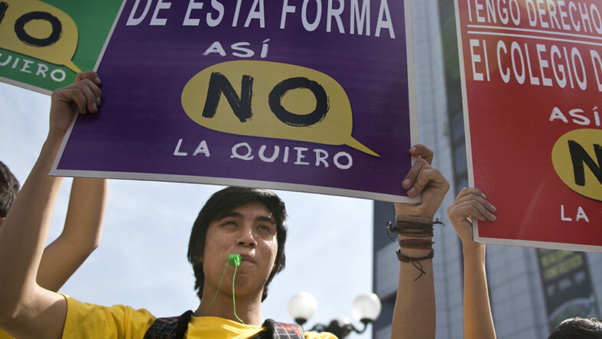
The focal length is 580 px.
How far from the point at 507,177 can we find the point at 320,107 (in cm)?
78

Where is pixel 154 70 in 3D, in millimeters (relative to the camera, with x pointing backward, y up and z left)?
(-2187, 364, 533)

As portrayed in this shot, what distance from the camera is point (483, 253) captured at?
2.29 meters

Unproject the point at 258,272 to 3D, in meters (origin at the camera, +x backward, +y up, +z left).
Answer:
(-2.21, -0.38, 0.15)

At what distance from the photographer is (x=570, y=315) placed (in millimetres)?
19362

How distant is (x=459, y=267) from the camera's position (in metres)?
28.1

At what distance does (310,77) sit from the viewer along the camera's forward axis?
2.14 metres

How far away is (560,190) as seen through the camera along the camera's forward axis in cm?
215

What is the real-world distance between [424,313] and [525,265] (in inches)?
909

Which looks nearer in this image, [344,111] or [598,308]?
[344,111]

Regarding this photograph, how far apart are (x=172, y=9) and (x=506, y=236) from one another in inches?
62.1

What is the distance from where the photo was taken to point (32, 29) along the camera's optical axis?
2884 mm

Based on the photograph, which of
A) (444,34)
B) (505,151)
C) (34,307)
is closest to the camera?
(34,307)

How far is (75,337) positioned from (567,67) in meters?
2.19

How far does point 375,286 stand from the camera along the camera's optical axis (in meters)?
35.6

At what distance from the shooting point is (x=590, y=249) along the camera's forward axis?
2.05 m

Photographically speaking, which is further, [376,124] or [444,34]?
[444,34]

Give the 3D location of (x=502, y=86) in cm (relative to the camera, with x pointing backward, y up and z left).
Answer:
(-240, 35, -86)

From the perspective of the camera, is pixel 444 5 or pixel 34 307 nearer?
pixel 34 307

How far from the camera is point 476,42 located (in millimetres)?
2521

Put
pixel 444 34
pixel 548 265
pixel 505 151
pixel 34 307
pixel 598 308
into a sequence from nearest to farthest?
pixel 34 307 < pixel 505 151 < pixel 598 308 < pixel 548 265 < pixel 444 34

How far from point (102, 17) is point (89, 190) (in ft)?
3.13

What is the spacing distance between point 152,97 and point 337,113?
655 millimetres
